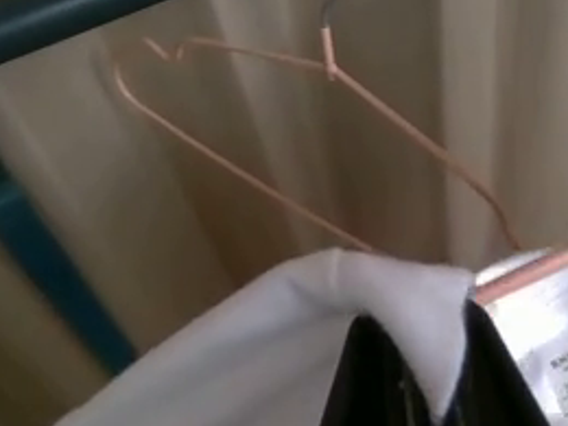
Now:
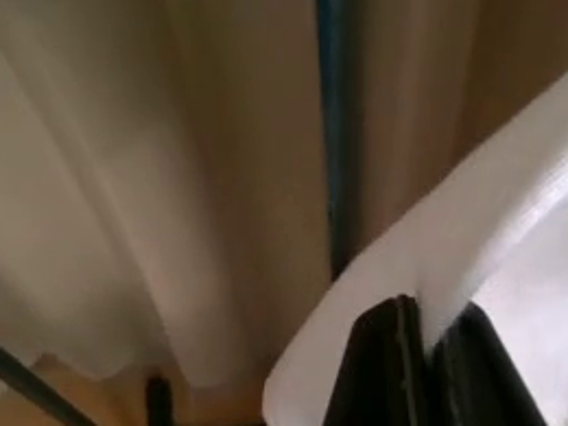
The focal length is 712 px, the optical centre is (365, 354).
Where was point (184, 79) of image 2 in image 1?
[5, 404]
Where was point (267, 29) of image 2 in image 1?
[48, 352]
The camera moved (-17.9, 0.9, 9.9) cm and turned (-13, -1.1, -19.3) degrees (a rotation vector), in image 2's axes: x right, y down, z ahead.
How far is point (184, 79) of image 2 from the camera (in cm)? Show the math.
Match in image 1: (5, 404)
Lens distortion: small
With the camera's turn undone = (5, 404) rotated by (13, 1.1, 19.3) degrees = (43, 122)
Parallax in x = 43 − 184 = -141 px
Pixels from centre = 43 − 365 = -322 px
Depth = (focal length × move right − pixels from centre × move ahead) ÷ parallax = (712 × (-17.9) − (-322) × 9.9) ÷ (-141) = (-12744.8 − (-3187.8)) ÷ (-141) = -9557 ÷ (-141) = 67.8 cm
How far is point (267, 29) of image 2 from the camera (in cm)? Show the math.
Match in image 1: (48, 352)
Lens distortion: small
With the camera's turn undone = (48, 352) rotated by (13, 1.1, 19.3) degrees = (97, 83)
Parallax in x = 97 − 267 = -170 px
Pixels from centre = 97 − 365 = -268 px
Depth = (focal length × move right − pixels from centre × move ahead) ÷ parallax = (712 × (-17.9) − (-268) × 9.9) ÷ (-170) = (-12744.8 − (-2653.2)) ÷ (-170) = -10091.6 ÷ (-170) = 59.4 cm
